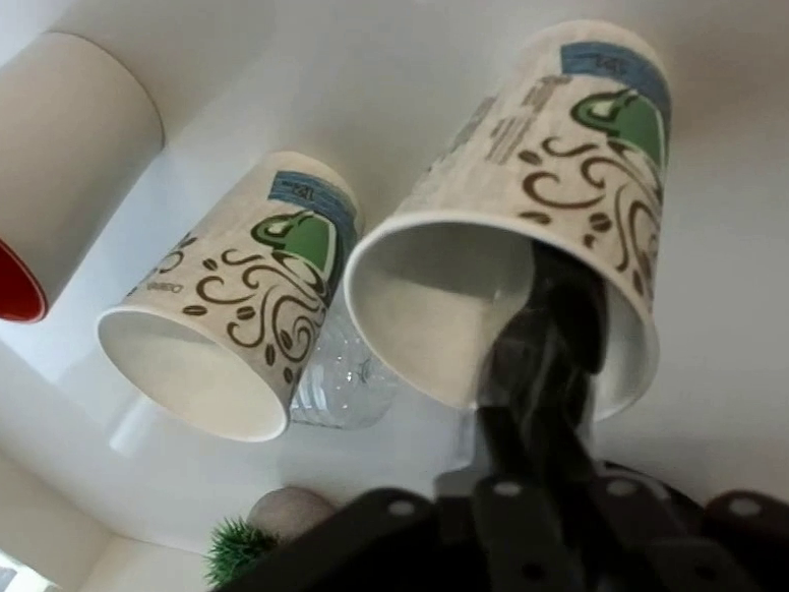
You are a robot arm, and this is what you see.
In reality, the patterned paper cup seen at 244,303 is 6.9 centimeters wide.
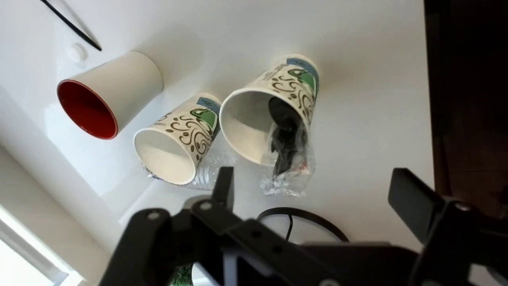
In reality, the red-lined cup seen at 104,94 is 7.9 centimeters wide.
